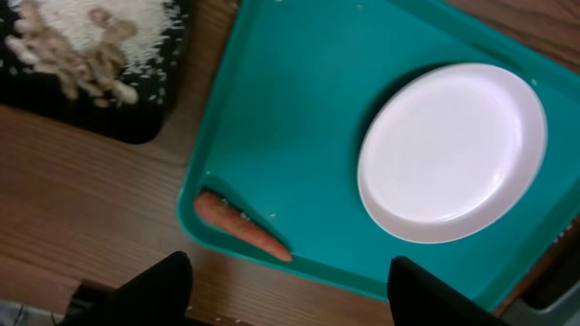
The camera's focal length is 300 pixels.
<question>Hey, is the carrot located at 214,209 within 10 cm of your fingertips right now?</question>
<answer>No</answer>
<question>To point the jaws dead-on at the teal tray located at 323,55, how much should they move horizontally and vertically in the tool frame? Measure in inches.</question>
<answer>Right by 1.1 in and up by 1.7 in</answer>
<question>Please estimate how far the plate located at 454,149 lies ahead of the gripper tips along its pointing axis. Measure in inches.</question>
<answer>Approximately 8.1 in</answer>
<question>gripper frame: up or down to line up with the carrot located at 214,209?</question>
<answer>Down</answer>
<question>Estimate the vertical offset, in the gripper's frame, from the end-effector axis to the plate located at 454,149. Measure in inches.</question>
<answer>Down by 1.8 in</answer>
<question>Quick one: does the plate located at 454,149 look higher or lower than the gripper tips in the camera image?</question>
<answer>Higher</answer>
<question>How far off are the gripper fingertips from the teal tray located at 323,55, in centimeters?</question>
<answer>Approximately 21.5 cm</answer>
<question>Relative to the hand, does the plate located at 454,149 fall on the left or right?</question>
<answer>Right</answer>
